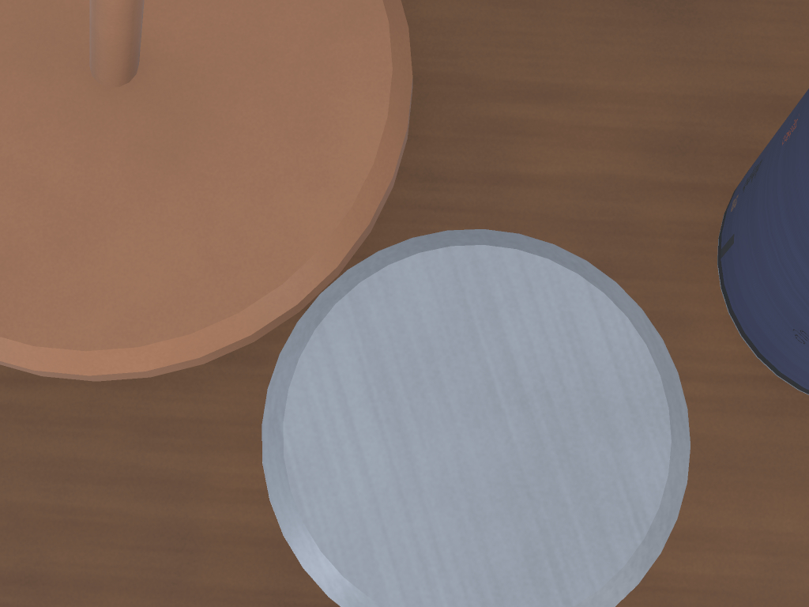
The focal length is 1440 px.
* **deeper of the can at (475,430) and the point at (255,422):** the point at (255,422)
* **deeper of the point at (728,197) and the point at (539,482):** the point at (728,197)
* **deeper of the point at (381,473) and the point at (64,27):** the point at (64,27)
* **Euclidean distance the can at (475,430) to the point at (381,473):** 18 millimeters
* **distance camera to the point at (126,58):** 342 millimeters
